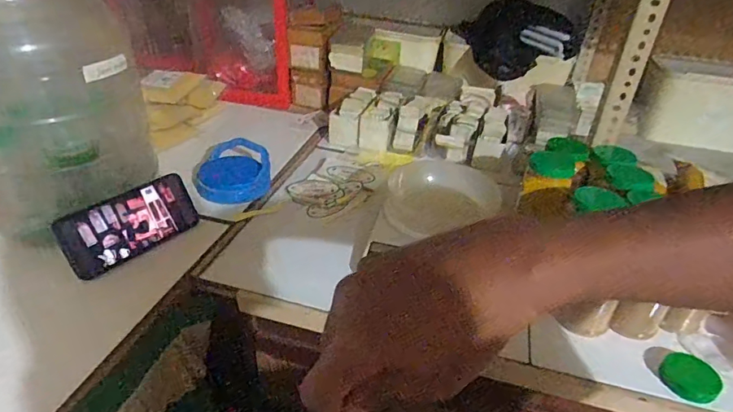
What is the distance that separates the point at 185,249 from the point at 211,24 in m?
0.579

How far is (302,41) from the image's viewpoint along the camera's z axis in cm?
94.1

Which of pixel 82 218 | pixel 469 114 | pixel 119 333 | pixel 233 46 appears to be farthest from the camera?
pixel 233 46

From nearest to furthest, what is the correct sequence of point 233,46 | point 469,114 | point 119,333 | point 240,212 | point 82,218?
point 119,333 → point 82,218 → point 240,212 → point 469,114 → point 233,46

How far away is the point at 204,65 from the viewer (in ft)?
3.331

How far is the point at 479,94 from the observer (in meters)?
0.949

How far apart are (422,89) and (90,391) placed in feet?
2.661

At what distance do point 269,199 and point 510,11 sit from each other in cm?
62.3

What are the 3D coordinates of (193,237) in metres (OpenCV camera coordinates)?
(-0.232, 0.042, 0.613)

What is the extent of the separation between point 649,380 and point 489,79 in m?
0.710

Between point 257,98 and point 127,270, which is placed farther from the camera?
point 257,98

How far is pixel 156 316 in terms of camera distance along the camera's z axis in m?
0.507

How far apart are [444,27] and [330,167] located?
51.4cm

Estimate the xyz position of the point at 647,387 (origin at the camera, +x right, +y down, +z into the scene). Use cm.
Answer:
(29.1, 18.7, 47.0)

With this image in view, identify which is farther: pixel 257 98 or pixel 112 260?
pixel 257 98

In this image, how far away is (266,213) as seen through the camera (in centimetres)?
68.3

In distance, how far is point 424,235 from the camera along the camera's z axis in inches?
23.86

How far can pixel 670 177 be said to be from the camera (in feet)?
2.573

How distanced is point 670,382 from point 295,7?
33.25 inches

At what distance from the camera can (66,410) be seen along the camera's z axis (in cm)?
41.5

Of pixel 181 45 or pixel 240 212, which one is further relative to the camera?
pixel 181 45

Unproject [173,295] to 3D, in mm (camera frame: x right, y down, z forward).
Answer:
(-223, 103, 529)

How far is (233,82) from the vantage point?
1029mm
